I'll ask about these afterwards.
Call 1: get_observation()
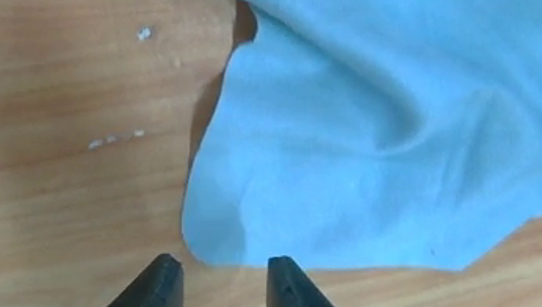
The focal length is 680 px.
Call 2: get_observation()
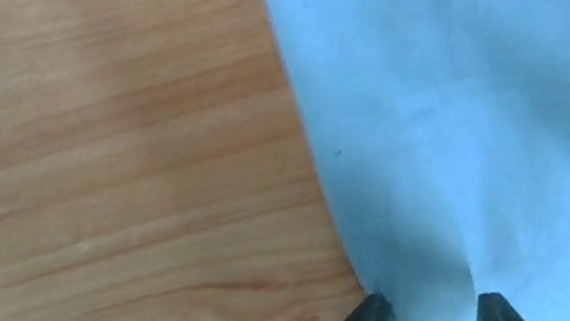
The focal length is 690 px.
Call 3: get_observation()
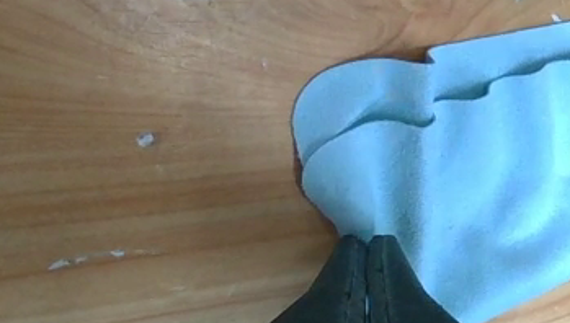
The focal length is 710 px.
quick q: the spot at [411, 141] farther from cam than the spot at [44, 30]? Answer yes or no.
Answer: Yes.
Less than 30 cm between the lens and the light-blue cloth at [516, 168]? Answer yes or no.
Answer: Yes.
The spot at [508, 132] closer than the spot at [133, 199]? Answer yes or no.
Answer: No.
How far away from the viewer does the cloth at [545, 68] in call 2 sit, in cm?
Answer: 13.2
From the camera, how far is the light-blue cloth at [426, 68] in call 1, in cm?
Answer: 15.8
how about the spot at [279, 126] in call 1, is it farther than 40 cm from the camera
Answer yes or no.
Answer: No.
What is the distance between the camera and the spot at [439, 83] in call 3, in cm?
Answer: 14.6
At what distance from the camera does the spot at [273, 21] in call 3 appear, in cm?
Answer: 12.7
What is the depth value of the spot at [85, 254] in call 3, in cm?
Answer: 12.8
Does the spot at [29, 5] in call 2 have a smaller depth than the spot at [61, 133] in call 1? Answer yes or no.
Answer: Yes.
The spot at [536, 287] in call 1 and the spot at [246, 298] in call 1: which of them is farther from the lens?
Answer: spot at [536, 287] in call 1
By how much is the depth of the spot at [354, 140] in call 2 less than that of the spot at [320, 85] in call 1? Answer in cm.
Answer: 2.5
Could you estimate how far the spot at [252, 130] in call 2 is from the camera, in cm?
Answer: 13.1
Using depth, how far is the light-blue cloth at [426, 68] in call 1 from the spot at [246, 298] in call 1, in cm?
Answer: 7.1
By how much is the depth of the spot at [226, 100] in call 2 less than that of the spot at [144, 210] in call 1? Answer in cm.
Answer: 2.6
